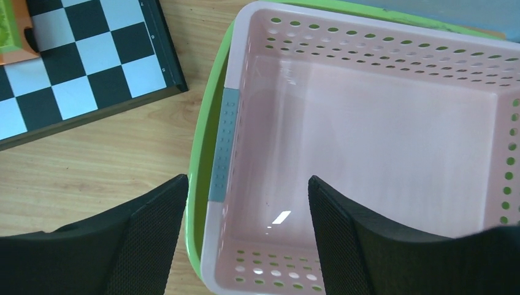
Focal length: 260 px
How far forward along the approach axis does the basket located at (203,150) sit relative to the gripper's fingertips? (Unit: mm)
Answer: 62 mm
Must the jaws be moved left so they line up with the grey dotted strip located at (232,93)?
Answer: yes
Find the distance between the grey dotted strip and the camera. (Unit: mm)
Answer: 184 mm
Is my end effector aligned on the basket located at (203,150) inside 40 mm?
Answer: no
